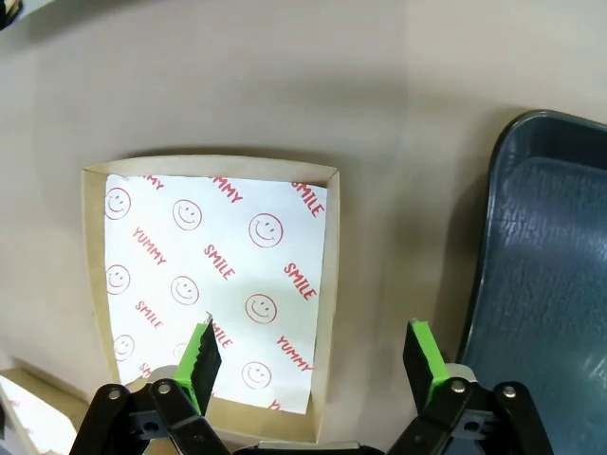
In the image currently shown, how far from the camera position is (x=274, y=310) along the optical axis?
0.184 m

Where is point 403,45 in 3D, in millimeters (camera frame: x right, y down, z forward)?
(48, -92, 145)

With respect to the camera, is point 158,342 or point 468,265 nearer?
point 468,265

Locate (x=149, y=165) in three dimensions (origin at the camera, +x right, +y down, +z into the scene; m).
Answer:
(-0.082, -0.037, 0.168)

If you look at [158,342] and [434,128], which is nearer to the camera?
[434,128]

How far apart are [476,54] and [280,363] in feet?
0.651

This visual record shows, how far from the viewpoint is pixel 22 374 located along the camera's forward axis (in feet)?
0.789

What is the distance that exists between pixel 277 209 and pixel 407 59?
99 mm

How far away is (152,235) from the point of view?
0.187 m

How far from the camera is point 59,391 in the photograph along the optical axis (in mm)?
238

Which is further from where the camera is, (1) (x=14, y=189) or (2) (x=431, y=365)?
(1) (x=14, y=189)

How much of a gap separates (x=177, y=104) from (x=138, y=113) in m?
0.027

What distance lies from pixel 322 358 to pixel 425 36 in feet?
0.581

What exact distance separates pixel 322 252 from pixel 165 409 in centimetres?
11.0

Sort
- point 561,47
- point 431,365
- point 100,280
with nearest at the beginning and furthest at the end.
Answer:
point 431,365 < point 561,47 < point 100,280

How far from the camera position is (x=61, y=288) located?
21.1 cm

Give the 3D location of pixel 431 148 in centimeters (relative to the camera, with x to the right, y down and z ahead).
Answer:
(6.0, -4.2, 15.4)

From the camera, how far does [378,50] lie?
0.483ft

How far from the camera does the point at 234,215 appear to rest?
6.91 inches

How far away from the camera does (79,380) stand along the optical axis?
231mm

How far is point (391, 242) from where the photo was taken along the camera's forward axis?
0.546 ft

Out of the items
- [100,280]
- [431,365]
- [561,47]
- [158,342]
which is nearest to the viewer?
[431,365]

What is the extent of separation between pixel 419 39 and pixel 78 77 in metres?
0.207
